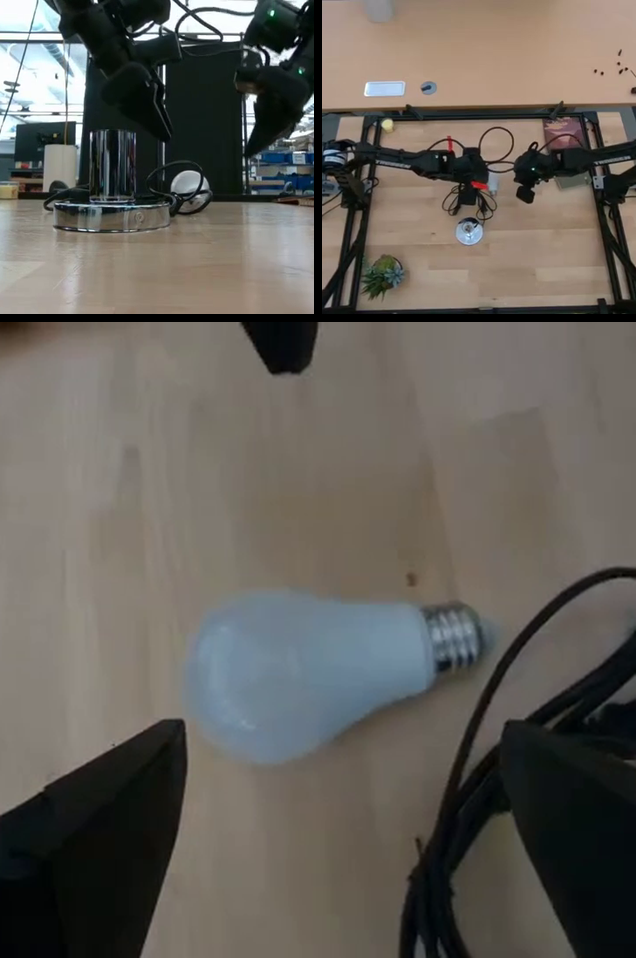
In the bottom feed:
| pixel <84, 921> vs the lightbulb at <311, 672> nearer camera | Pixel <84, 921> |
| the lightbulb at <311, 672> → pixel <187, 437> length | 13.7 cm |
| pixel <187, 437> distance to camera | 26.3 cm |
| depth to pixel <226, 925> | 22.2 cm |
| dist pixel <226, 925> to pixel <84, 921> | 17.7 cm |
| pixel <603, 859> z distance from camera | 7.9 cm |
